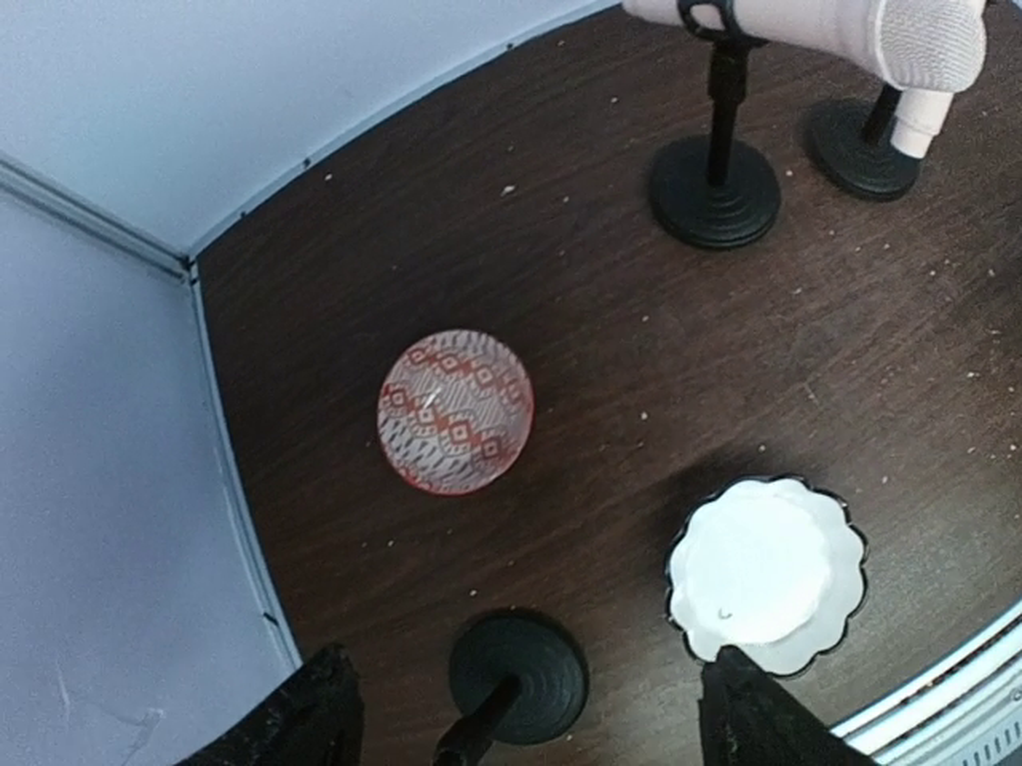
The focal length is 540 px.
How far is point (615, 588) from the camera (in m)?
0.377
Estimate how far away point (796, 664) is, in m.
0.296
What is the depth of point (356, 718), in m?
0.085
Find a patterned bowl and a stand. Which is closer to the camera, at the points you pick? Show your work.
Patterned bowl: pixel (455, 394), depth ≈ 42.2 cm
Stand: pixel (850, 147), depth ≈ 37.2 cm
Comparison: 37.2 < 42.2
Closer to the camera: stand
